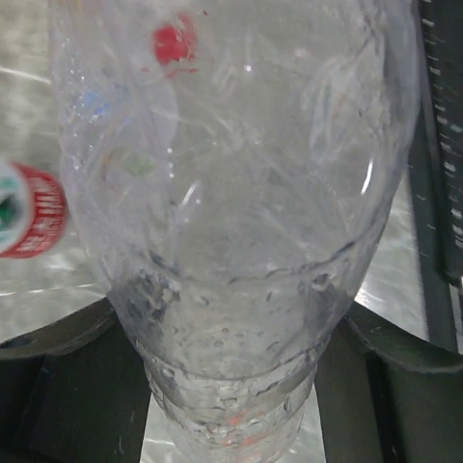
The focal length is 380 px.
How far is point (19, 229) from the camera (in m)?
0.214
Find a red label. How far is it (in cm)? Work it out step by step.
Pixel: (47, 198)
Endpoints: (27, 258), (44, 172)
Size in pixels = √((44 - 27)² + (258 - 172)²) = 88 px
Actual size ≈ 5.8 cm
Depth = focal length × actual size / size in pixels = 380 × 5.8 / 88 = 25.0 cm
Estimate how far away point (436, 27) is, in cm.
31.0
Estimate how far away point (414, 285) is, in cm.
30.2
